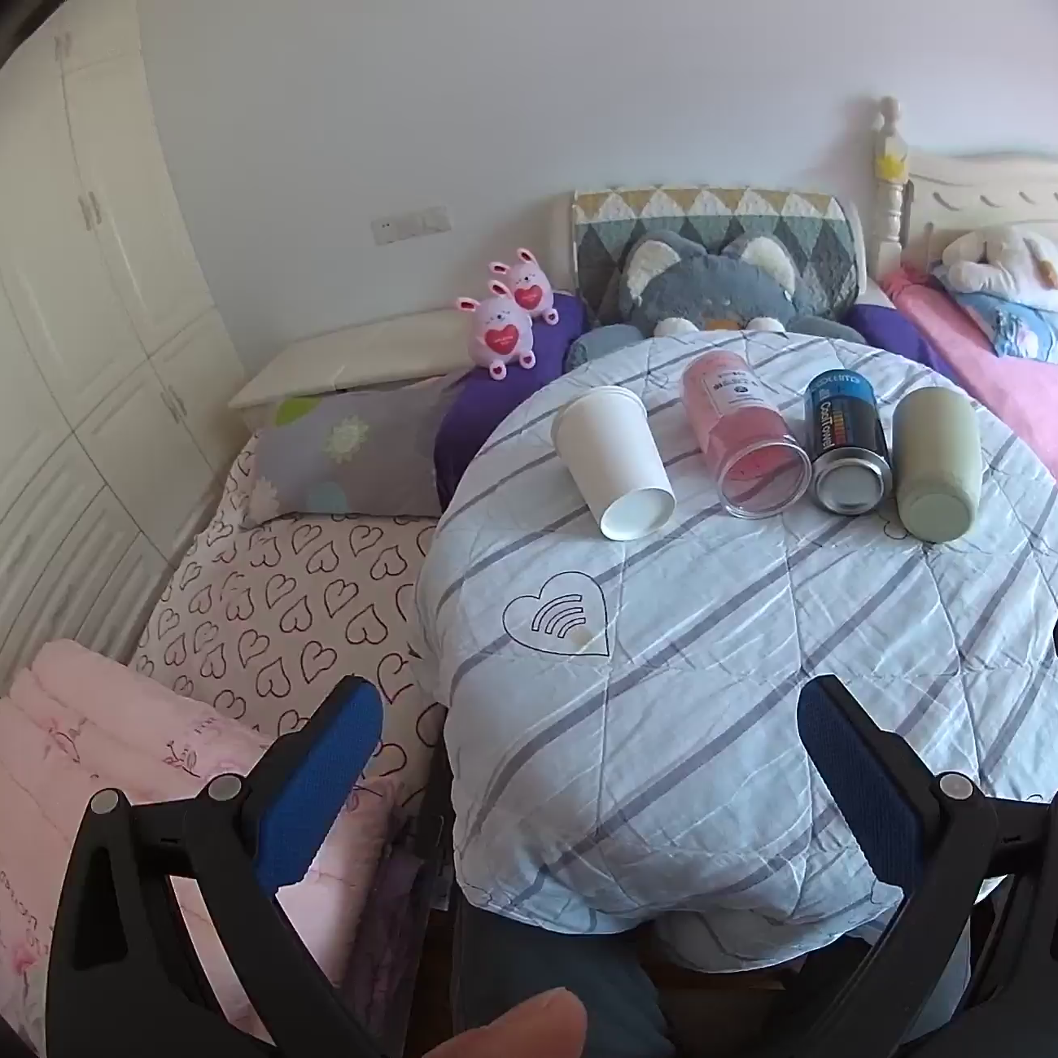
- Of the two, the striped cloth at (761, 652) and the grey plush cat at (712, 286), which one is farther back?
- The grey plush cat, it's more distant.
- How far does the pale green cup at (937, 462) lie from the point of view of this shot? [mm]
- It's 272 mm away.
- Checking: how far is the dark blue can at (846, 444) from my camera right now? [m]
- Somewhere near 0.298 m.
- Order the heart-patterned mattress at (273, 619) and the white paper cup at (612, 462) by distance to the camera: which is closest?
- The nearer one is the white paper cup.
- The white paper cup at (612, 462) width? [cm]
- I'd put it at 5.9 cm.
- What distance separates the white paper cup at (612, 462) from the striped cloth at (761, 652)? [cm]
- About 14.8 cm apart.
